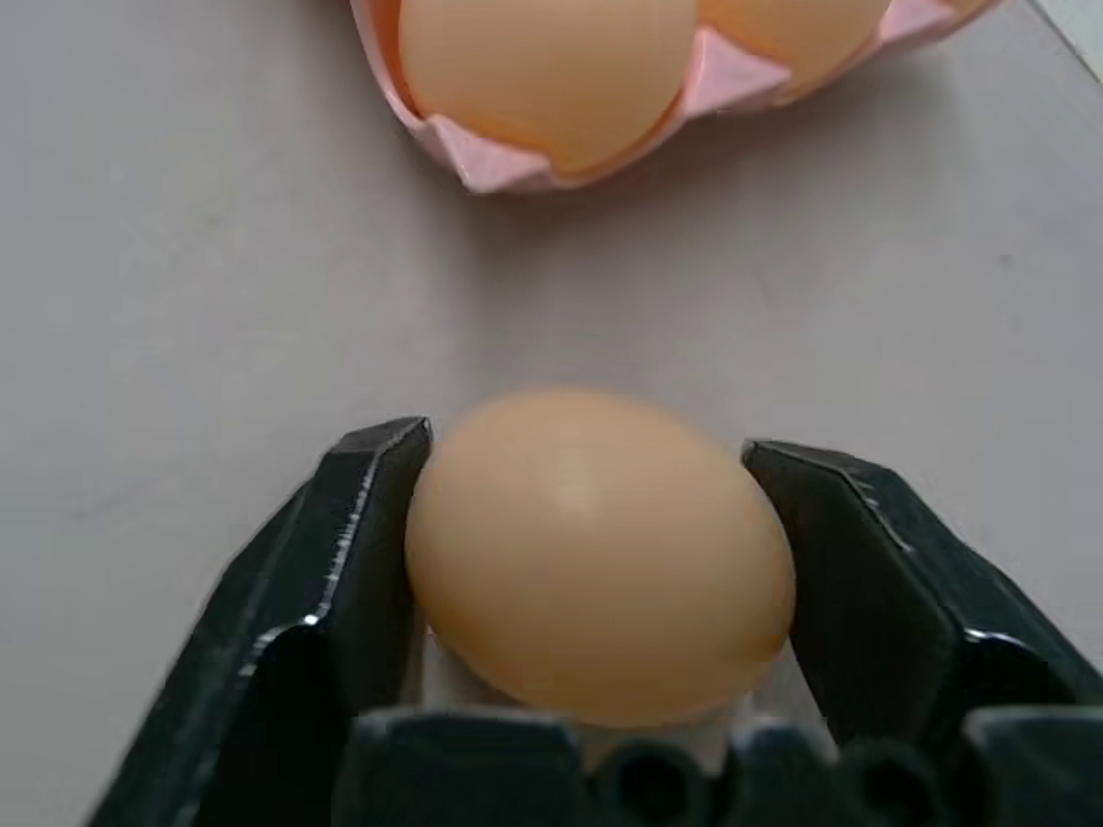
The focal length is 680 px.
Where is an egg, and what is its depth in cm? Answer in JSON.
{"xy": [598, 559], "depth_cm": 7.0}
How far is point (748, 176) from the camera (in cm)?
12.9
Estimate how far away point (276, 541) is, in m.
0.067
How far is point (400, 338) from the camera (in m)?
0.106
